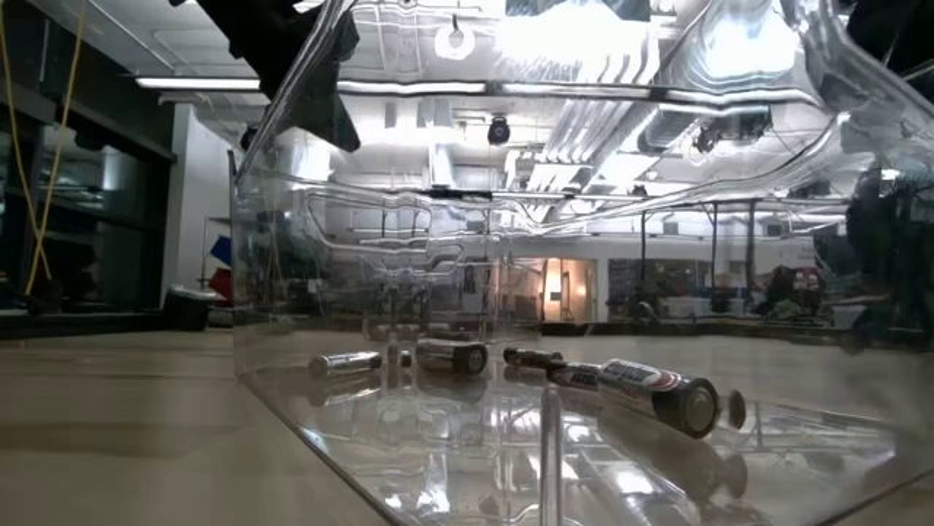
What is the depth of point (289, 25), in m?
0.37
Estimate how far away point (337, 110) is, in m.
0.46
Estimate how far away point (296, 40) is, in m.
0.37
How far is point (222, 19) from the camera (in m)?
0.43
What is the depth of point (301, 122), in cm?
46.4
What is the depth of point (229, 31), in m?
0.43
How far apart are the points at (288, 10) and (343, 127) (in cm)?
11.5
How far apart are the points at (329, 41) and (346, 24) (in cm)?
8.2
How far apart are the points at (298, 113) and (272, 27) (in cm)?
7.6
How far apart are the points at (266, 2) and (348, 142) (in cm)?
14.0
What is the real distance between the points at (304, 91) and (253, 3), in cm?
8.6
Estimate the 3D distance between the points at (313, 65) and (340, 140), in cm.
7.1
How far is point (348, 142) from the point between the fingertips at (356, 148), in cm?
1.2
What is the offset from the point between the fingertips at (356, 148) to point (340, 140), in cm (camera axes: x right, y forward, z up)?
-1.4, -0.9, 0.5
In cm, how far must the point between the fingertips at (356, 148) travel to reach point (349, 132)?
1.7
